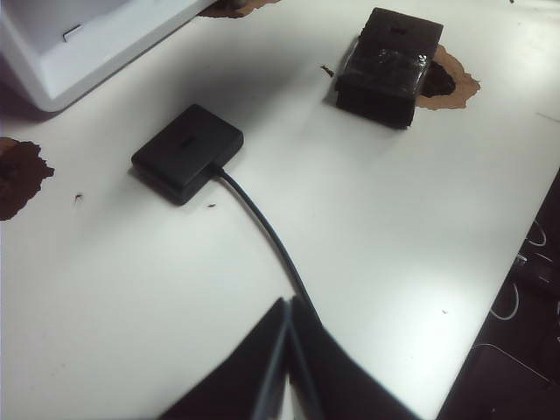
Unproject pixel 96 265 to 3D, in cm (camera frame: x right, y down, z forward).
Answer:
(-13.6, 3.9, 28.4)

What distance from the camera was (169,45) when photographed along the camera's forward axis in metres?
0.39

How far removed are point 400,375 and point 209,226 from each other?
0.548 ft

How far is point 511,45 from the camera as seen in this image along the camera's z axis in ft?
1.32

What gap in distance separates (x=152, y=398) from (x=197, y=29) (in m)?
0.34

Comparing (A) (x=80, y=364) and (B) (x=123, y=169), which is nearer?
(A) (x=80, y=364)

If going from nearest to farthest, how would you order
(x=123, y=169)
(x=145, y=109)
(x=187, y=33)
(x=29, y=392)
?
1. (x=29, y=392)
2. (x=123, y=169)
3. (x=145, y=109)
4. (x=187, y=33)

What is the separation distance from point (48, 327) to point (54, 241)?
6.2cm

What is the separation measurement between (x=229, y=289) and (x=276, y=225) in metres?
0.06

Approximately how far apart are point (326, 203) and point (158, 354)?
16.0 centimetres

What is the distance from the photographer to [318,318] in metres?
0.27

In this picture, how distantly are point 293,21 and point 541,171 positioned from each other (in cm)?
27.4

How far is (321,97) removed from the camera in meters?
0.36

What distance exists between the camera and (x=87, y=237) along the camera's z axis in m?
0.29

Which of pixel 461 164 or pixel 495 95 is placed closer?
pixel 461 164

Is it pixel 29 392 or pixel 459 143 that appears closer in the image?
pixel 29 392

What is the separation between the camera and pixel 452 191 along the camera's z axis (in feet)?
1.04

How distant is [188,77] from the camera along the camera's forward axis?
0.37 m

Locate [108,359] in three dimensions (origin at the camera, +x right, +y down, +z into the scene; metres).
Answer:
(-0.115, 0.095, 0.256)

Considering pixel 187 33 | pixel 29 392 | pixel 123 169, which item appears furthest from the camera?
pixel 187 33

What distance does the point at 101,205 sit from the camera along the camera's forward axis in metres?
0.31

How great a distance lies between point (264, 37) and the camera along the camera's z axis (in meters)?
0.40

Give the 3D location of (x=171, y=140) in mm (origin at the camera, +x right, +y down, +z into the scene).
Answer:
(-91, -55, 311)
